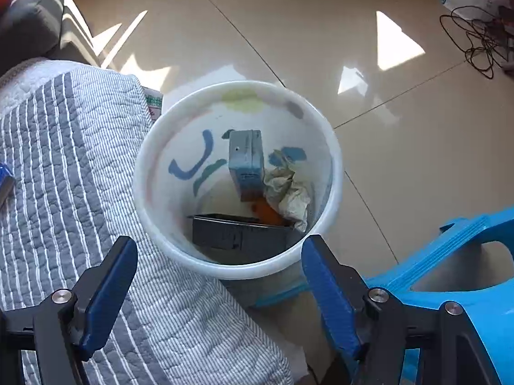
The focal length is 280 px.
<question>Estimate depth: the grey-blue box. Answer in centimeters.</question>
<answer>~31.4cm.</answer>
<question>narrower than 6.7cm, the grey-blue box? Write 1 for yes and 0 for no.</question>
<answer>1</answer>
